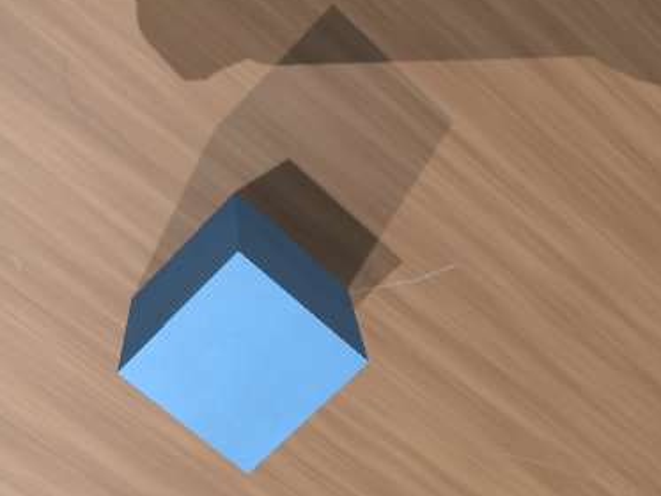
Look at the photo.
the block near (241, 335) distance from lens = 8.4 inches.
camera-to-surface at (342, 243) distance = 9.8 inches.
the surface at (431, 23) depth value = 9.1 inches.
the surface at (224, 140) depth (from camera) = 9.3 inches.
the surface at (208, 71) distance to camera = 9.1 inches.
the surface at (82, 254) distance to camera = 9.6 inches.
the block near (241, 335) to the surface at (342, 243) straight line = 1.8 inches.
